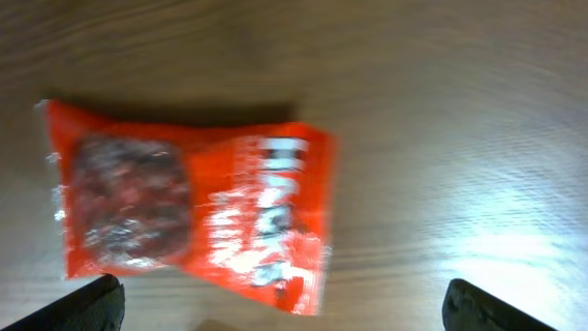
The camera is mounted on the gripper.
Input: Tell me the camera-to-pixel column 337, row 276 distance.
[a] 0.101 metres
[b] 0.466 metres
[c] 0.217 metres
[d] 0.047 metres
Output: c
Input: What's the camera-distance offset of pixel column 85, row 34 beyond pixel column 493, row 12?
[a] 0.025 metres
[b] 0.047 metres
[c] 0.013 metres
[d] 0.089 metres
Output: a
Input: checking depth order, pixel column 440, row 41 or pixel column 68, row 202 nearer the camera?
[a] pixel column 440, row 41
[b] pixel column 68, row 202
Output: a
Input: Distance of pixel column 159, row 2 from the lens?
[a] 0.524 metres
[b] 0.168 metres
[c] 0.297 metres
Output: b
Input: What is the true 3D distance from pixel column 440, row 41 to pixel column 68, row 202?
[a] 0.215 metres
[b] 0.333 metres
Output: a
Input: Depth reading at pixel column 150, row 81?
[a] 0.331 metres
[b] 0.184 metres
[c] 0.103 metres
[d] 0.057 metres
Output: b
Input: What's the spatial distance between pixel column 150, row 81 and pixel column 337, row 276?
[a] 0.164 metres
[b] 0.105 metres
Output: a
